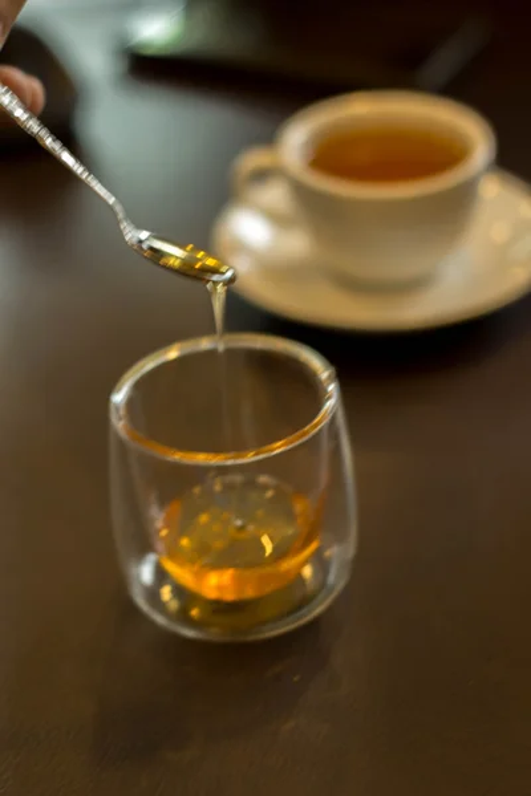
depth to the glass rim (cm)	55
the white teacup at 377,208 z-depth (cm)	62
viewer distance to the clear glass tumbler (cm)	51
